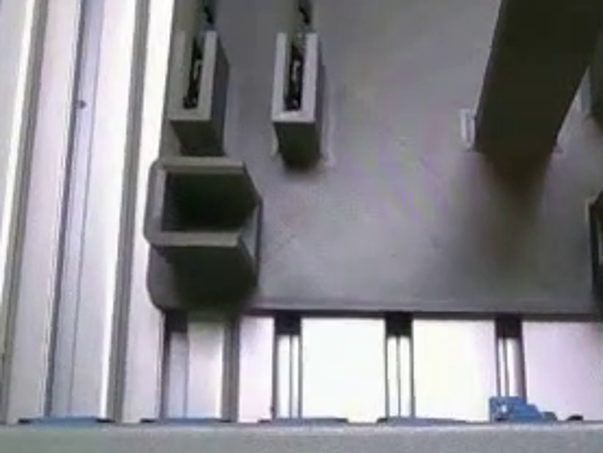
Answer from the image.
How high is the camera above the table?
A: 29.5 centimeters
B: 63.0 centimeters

A

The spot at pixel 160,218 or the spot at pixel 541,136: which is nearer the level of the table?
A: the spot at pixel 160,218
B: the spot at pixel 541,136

B

